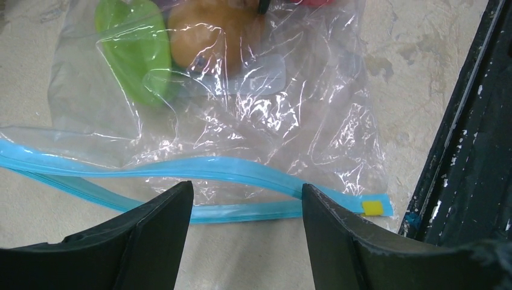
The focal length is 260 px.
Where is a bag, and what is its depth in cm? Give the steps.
Pixel: (208, 93)
Endpoints: (50, 111), (371, 111)
Size in pixels = 371 - 50 = 321 px
Actual size ≈ 26.7 cm
Depth = focal length * actual size / size in pixels = 260 * 26.7 / 321 = 21.6 cm
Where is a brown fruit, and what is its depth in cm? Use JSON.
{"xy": [215, 26], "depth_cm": 20.0}
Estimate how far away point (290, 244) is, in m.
0.19
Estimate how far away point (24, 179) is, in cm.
20.0
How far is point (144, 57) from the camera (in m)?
0.19
